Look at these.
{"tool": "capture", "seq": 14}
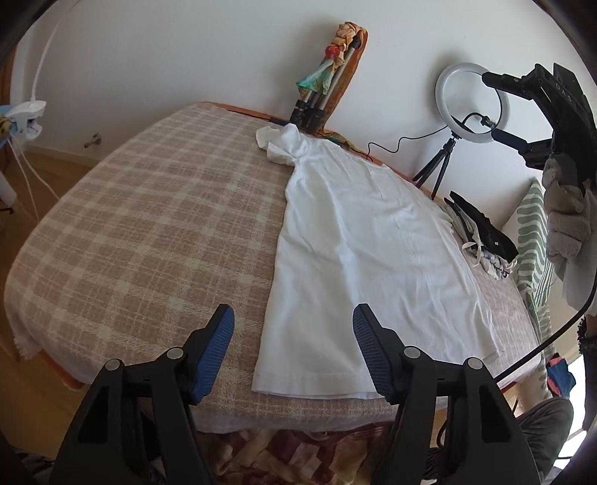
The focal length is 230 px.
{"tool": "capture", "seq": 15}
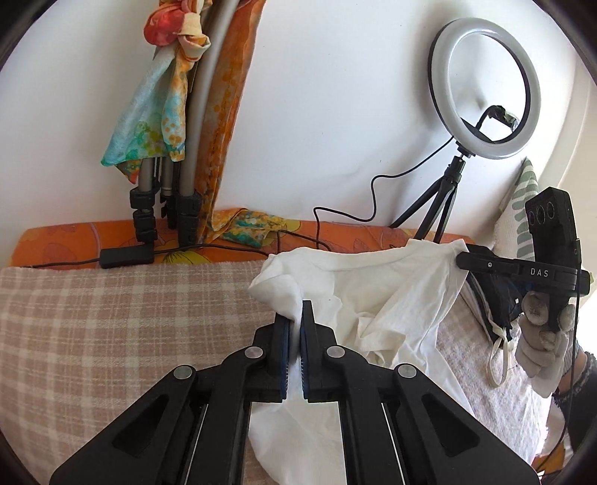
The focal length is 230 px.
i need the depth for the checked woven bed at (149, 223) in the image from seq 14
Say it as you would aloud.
seven inches
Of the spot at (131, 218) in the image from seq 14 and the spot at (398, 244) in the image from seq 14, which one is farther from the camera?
the spot at (398, 244) in the image from seq 14
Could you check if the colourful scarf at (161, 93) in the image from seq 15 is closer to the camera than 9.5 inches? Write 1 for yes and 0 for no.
1
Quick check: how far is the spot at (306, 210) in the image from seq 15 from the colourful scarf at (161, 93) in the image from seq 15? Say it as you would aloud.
ten inches
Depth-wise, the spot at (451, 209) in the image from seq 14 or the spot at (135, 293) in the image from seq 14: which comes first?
the spot at (135, 293) in the image from seq 14
